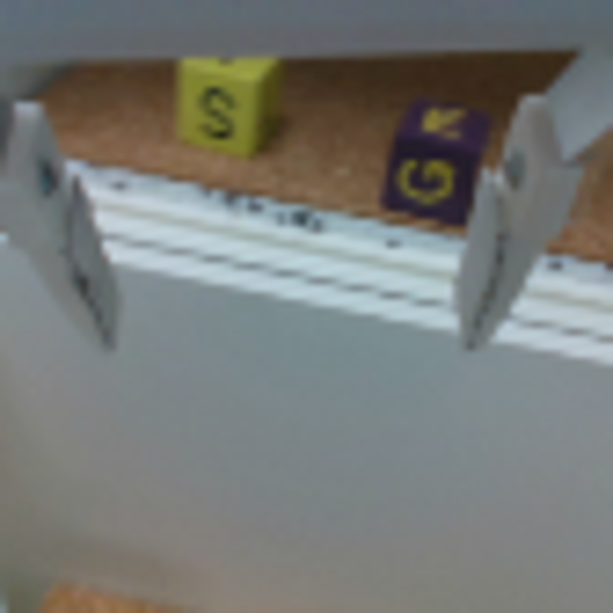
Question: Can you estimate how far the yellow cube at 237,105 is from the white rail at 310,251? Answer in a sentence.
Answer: My estimate is 7.1 centimetres.

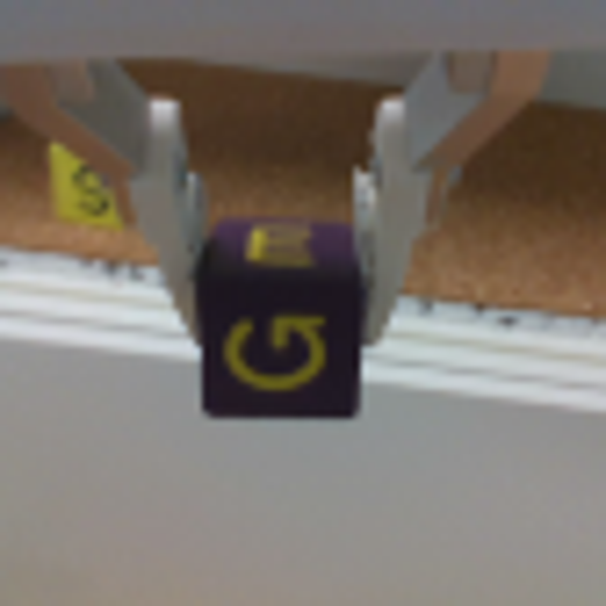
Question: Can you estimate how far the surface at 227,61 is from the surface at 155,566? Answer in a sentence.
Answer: My estimate is 36.4 centimetres.

